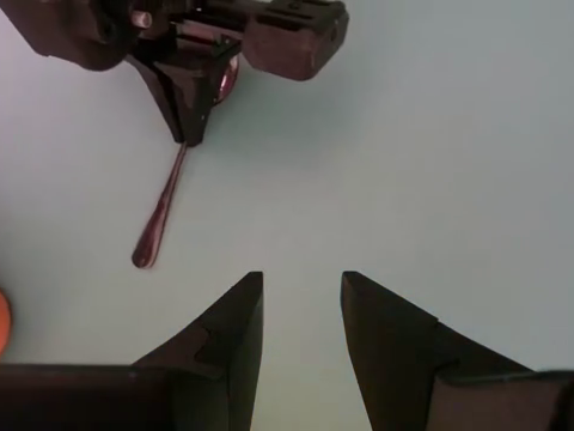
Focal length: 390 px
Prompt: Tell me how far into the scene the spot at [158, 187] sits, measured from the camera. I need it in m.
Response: 0.261 m.

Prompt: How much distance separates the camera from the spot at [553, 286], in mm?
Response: I'd estimate 219 mm.

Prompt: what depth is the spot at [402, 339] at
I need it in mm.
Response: The camera is 69 mm from the spot at [402, 339].

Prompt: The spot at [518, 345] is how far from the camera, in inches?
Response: Looks like 8.6 in.

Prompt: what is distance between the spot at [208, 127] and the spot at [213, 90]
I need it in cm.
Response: My estimate is 3.8 cm.

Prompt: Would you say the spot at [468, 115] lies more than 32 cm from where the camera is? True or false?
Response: False

